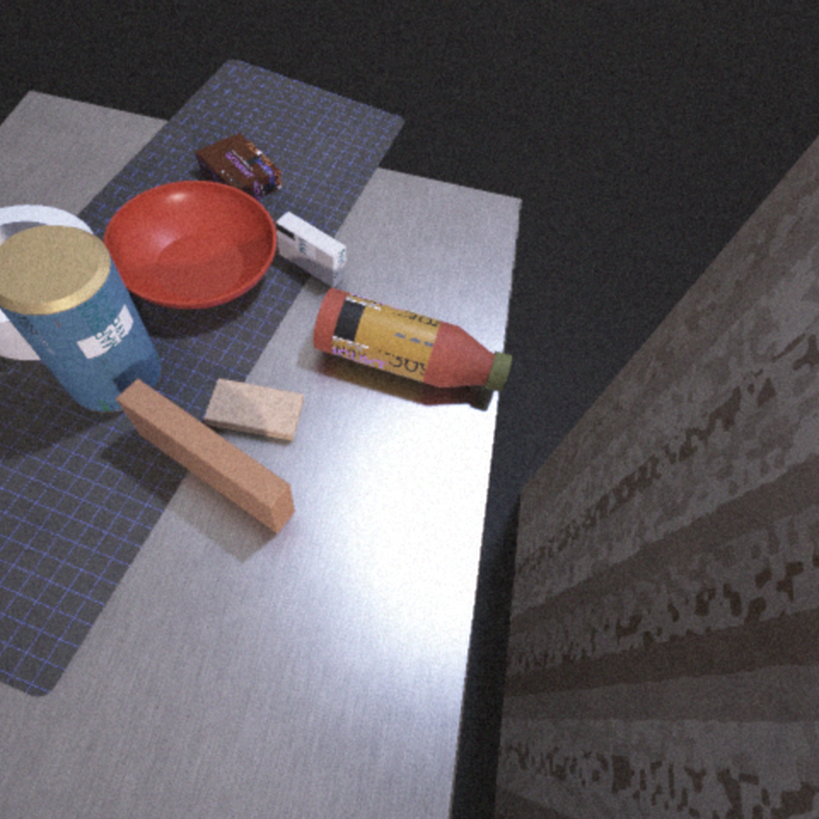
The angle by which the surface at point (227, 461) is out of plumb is 89°.
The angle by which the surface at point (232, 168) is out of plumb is 90°.
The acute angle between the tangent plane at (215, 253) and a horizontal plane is 0°.
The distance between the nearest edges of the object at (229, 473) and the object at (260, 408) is 0.6 inches.
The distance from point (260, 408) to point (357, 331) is 3.6 inches.
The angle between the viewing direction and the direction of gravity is 29°.
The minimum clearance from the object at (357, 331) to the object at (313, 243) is 1.0 inches.
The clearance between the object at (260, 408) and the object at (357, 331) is 1.5 inches.
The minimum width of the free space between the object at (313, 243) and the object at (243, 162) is 2.4 inches.
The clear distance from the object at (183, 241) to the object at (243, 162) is 0.5 inches.
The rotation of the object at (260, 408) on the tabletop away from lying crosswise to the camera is 8°.
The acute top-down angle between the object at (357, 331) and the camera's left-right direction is 16°.
